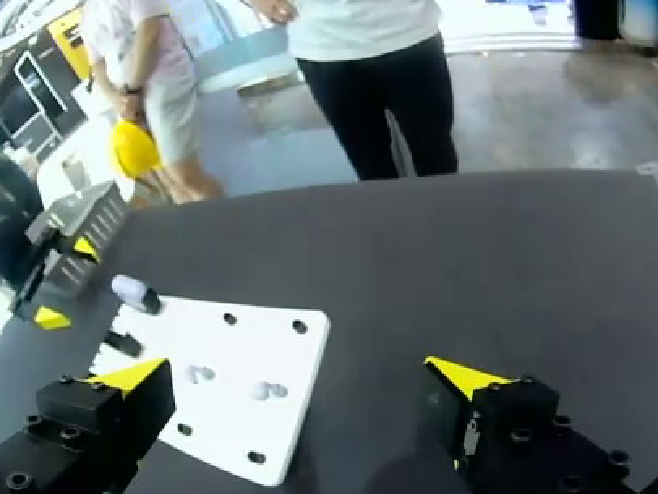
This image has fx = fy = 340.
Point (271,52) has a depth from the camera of 40.7 inches.
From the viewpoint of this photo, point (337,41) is 24.2 inches away.
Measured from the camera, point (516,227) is 11.7 inches away.
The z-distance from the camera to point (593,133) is 48.0 inches.
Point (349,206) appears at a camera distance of 15.5 inches.
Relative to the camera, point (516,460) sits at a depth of 2.0 inches.
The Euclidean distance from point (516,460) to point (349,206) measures 13.9 inches.
